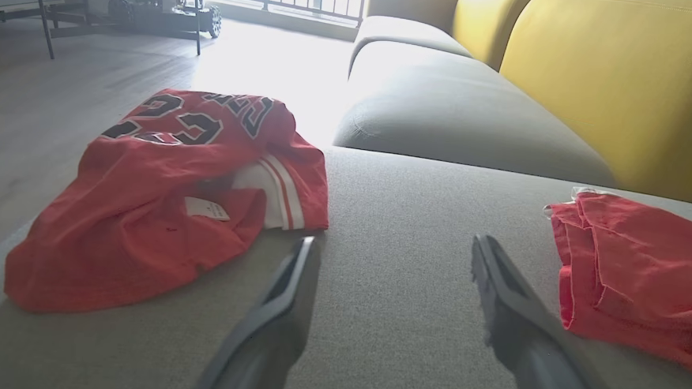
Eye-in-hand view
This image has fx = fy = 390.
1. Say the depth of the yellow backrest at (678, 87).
About 0.62 m from the camera.
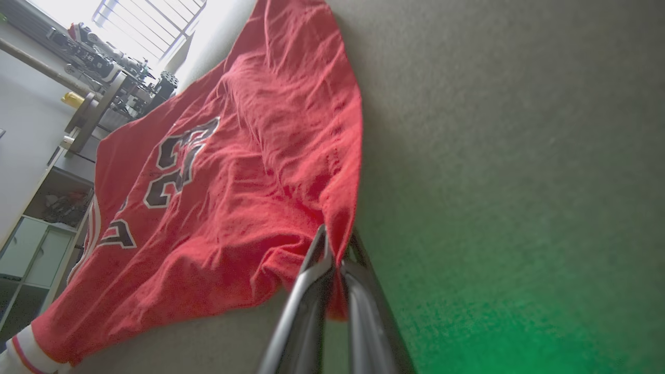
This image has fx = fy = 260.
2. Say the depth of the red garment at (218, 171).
About 0.18 m from the camera.
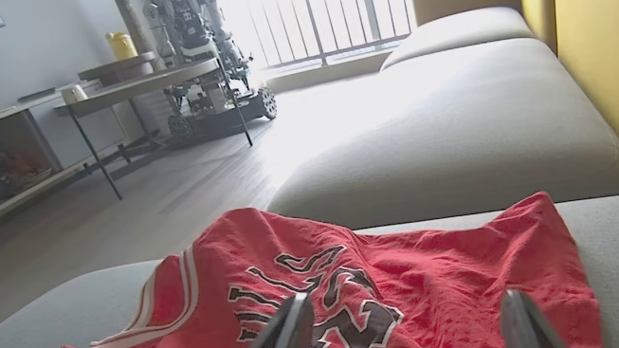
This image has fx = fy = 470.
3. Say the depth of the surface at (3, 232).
About 2.43 m from the camera.
